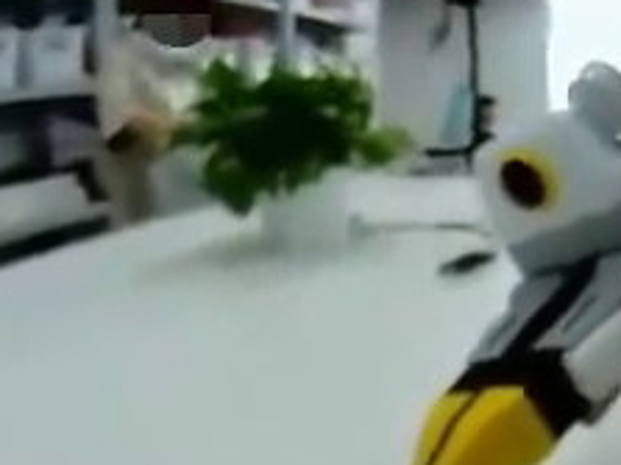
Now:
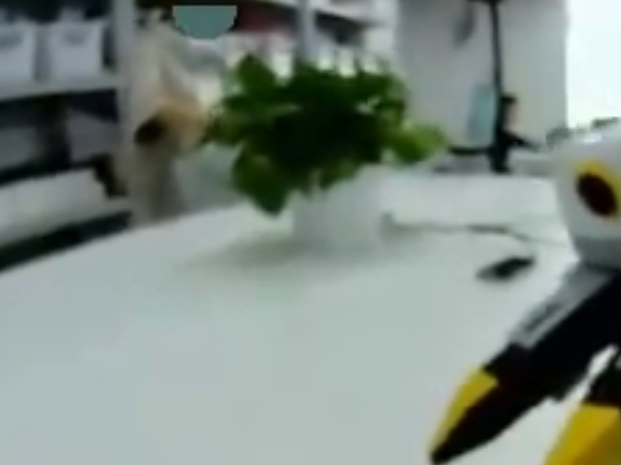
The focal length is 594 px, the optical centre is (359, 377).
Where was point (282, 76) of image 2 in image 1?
[252, 80]
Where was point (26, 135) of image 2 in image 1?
[10, 140]
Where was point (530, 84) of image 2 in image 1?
[508, 86]
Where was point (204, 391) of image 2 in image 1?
[167, 381]
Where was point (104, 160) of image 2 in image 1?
[86, 164]
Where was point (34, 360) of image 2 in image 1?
[11, 356]
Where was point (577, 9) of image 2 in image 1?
[557, 12]
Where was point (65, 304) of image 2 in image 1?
[42, 304]
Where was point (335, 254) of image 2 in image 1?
[303, 254]
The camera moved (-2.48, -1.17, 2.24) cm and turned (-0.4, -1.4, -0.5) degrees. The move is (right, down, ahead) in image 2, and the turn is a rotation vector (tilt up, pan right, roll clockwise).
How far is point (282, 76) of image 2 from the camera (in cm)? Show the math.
Same point in image 1: (252, 80)
Lens distortion: too large to triangulate
Estimated depth ≈ 79.4 cm
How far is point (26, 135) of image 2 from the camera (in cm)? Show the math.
Same point in image 1: (10, 140)
Lens distortion: too large to triangulate
Estimated depth ≈ 229.2 cm
